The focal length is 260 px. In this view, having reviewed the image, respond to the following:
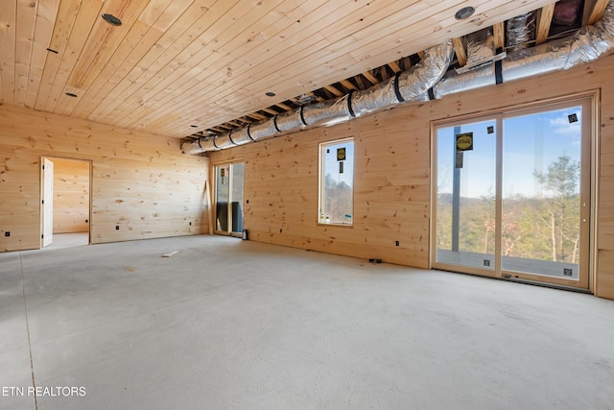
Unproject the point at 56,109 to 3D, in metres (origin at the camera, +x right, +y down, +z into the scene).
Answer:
(-5.03, -1.90, 5.14)

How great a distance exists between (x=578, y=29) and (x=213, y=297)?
14.9ft

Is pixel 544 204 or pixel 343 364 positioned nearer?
pixel 343 364

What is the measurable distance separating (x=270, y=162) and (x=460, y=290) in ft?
15.7

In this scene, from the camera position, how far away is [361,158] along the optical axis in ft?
15.2

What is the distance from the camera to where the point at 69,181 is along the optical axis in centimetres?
826

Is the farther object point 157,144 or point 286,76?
point 157,144

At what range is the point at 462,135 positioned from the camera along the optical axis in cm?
369

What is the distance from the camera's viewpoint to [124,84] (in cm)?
383

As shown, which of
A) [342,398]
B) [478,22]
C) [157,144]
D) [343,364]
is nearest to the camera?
[342,398]

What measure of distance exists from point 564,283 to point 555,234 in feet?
1.86

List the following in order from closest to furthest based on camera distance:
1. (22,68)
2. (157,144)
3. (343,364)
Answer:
(343,364) < (22,68) < (157,144)

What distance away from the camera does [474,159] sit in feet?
11.9

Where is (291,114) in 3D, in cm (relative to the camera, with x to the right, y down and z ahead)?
(-29, -167, 475)

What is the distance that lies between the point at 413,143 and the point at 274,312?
322 cm

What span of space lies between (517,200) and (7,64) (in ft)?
22.5

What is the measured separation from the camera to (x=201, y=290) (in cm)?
286

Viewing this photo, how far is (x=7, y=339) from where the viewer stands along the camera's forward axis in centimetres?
180

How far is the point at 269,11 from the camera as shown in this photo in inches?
91.0

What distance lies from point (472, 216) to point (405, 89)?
6.52 ft

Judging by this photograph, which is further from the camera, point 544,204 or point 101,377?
point 544,204

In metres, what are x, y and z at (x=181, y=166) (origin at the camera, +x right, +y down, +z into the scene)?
(-3.63, -1.11, 7.43)

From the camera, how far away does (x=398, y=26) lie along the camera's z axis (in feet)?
8.16
